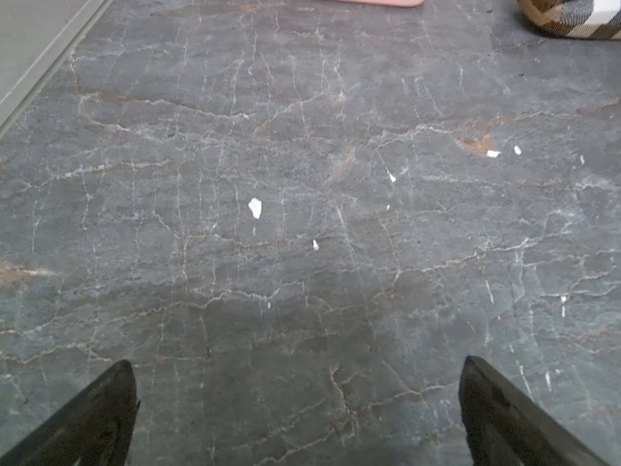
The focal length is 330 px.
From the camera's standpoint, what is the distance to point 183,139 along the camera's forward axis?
17.6 cm

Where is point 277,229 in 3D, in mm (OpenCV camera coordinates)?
(-16, -2, 156)

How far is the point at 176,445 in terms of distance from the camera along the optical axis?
12.1 cm

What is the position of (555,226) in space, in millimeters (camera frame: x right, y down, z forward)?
(116, -4, 161)

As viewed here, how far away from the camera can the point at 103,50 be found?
8.08 inches

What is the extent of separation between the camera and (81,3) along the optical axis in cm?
28.5

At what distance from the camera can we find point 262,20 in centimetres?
22.2

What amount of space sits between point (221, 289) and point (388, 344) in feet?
0.24

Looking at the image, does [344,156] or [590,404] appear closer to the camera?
[590,404]

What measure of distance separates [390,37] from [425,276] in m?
0.16

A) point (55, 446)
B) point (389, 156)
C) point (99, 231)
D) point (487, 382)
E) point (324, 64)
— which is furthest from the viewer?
point (324, 64)

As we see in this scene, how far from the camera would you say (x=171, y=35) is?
0.21 metres

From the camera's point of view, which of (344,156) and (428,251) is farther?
(344,156)

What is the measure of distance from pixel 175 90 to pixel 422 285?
0.17 m

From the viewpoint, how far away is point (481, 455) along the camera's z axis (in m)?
0.09

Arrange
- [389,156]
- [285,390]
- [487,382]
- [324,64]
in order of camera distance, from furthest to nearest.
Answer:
[324,64], [389,156], [285,390], [487,382]

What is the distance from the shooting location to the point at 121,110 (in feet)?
0.60

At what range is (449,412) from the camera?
12.9 centimetres

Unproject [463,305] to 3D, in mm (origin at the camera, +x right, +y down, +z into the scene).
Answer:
(64, 27, 144)

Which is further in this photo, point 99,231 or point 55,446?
point 99,231

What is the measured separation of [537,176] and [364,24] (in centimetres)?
14.5

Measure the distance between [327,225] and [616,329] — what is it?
0.12 m

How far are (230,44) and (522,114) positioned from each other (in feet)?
0.61
